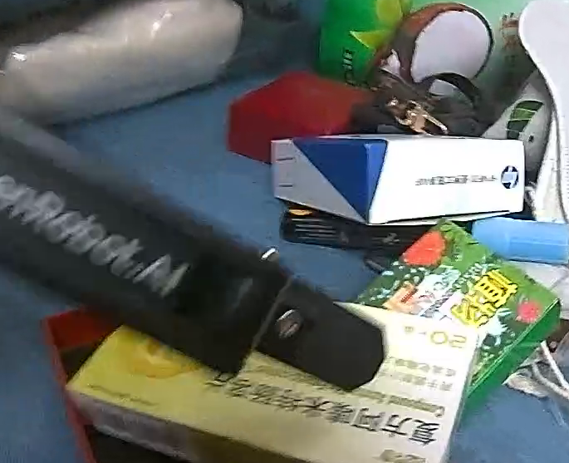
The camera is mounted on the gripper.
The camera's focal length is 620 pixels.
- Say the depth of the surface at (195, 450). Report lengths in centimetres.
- Approximately 17.4 centimetres.
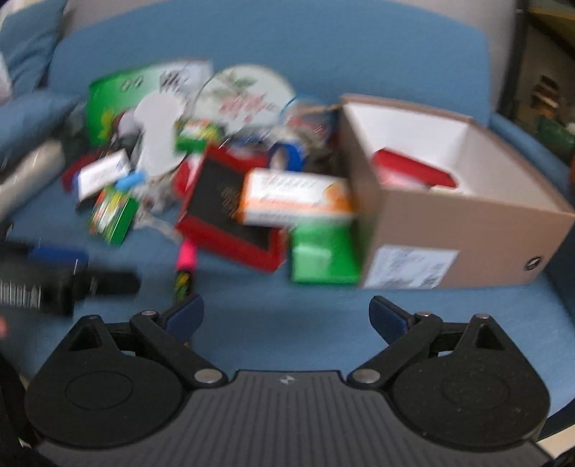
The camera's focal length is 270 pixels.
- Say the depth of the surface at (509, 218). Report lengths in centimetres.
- Approximately 18.1 centimetres.
